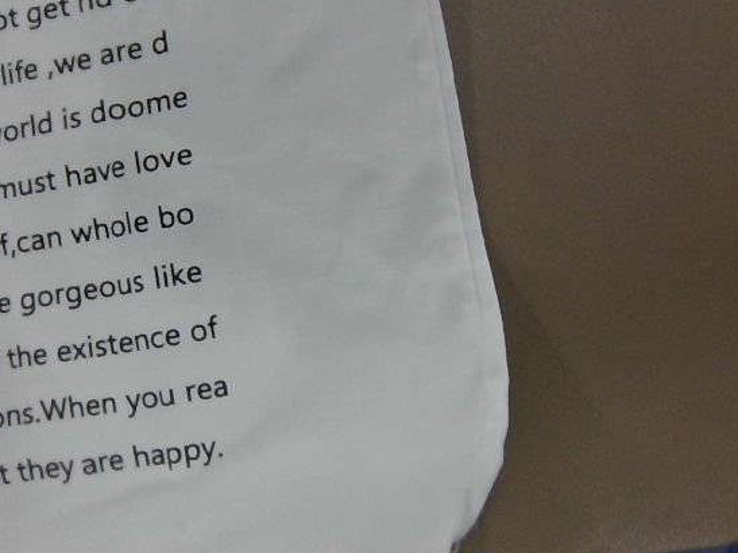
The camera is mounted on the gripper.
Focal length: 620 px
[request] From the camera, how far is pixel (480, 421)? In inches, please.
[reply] 8.7 inches.
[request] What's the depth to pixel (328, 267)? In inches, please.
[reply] 9.0 inches.
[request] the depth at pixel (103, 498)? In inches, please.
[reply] 9.5 inches.
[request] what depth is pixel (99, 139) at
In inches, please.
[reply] 9.4 inches.
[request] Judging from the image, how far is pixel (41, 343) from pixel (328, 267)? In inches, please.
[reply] 4.5 inches.
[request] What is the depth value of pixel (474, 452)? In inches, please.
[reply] 8.7 inches.
